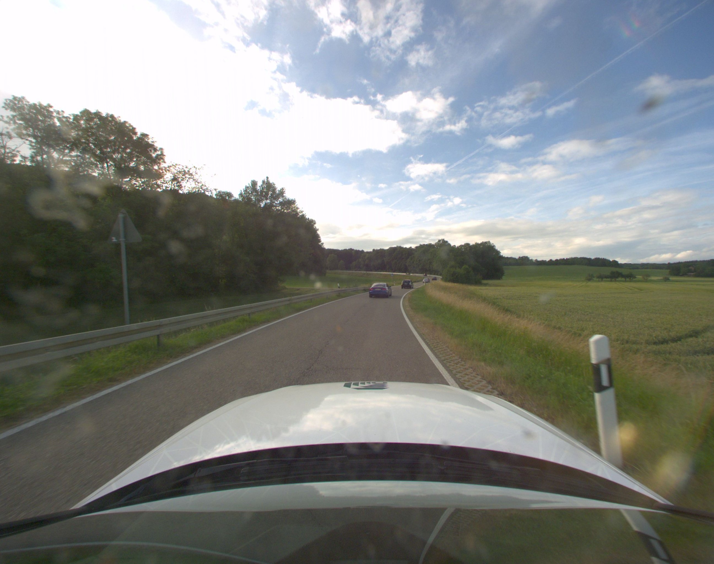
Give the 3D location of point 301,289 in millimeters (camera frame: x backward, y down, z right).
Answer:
(-51585, 1803, -11682)

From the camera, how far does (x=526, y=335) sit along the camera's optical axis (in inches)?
256

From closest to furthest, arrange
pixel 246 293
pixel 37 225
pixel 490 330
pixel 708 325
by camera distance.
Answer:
pixel 490 330 < pixel 708 325 < pixel 37 225 < pixel 246 293

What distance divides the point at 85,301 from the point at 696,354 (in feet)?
166

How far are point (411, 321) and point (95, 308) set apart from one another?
37.1 meters

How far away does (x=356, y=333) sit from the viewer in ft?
25.4

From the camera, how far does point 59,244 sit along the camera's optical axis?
28.3 meters

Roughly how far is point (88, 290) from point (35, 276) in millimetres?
4127

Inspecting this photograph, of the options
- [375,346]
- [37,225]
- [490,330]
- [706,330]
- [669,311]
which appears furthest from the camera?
[37,225]

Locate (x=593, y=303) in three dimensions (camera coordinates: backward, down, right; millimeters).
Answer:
(-32582, 2720, 28211)

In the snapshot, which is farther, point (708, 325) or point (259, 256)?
point (259, 256)

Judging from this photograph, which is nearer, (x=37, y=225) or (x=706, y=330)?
(x=706, y=330)

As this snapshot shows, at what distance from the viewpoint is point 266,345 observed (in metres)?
6.16

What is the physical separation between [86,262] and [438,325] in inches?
1581

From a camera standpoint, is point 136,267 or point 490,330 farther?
point 136,267

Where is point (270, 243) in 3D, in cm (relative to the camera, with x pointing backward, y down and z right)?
(-4157, -575, -1425)

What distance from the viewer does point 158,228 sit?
112ft

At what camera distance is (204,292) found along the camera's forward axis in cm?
3872

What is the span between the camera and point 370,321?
33.1ft

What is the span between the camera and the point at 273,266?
141 ft

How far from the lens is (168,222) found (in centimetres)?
3369

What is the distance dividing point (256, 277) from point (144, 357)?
4050cm

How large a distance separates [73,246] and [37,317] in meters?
9.69
